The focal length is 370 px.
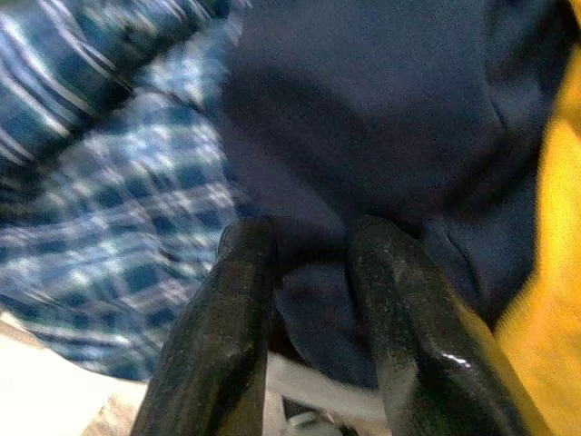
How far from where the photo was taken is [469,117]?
0.085 m

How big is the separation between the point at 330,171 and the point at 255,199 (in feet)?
0.078

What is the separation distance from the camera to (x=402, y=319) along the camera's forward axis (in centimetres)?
6.2

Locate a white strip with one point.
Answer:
[317, 395]

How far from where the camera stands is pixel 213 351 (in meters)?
0.057

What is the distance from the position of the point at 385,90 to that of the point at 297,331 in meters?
0.069

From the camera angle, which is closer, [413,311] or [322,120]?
[413,311]

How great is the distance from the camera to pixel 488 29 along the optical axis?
0.079 metres

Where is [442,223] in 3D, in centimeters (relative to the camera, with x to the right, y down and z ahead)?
(3.8, 0.1, 9.4)

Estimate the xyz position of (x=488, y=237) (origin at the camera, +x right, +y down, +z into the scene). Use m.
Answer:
(0.047, 0.004, 0.090)

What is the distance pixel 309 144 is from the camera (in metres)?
0.099

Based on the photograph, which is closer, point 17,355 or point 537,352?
point 537,352

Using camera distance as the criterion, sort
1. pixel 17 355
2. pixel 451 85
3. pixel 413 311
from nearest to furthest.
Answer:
pixel 413 311 → pixel 451 85 → pixel 17 355

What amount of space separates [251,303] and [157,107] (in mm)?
99

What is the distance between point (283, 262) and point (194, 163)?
5.6 cm

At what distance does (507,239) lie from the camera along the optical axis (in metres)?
0.089

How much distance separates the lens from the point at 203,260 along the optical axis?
132 mm

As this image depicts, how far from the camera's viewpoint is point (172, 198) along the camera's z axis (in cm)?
13.3
